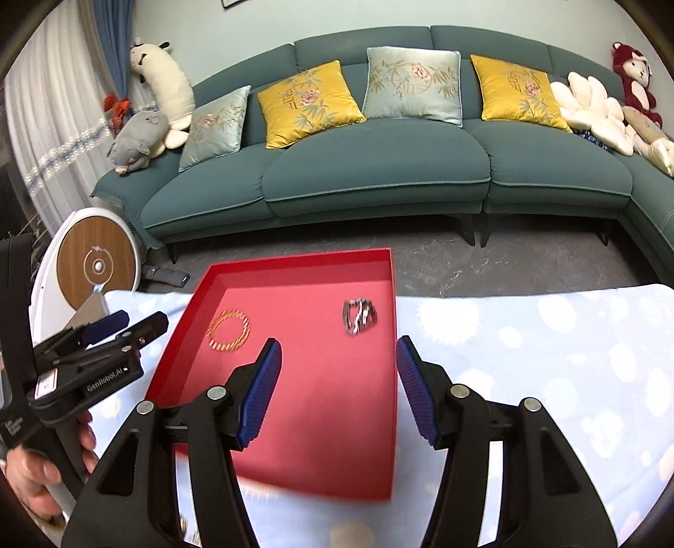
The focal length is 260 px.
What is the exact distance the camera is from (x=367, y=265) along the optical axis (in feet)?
0.962

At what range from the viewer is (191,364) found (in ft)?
0.868

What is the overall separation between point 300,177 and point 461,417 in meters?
0.763

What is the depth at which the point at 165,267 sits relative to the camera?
1217 millimetres

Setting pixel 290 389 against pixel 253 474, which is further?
pixel 290 389

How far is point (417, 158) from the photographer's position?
0.648 m

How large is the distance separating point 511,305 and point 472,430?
239mm

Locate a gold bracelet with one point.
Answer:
[228, 330]

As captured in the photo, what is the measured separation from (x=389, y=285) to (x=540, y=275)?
74.6 centimetres

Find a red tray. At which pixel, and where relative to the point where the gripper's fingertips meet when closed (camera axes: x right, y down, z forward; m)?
(177, 337), offset (-0.184, 0.038, 0.121)

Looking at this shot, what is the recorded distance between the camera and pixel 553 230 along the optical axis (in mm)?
815

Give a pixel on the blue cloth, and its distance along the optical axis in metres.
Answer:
(548, 358), 0.182 metres

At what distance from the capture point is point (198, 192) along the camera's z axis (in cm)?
84.7

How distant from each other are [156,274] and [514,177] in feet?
5.013

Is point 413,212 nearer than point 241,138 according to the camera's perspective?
Yes

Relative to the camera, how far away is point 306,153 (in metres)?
0.791

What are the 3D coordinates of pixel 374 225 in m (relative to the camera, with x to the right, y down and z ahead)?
(0.157, -0.202, 1.071)

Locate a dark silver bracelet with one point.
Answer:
(359, 315)

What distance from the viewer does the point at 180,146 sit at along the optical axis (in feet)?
3.651

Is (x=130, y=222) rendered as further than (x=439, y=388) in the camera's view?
Yes

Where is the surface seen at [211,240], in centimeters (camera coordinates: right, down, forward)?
(-69.0, -17.8, 130.1)
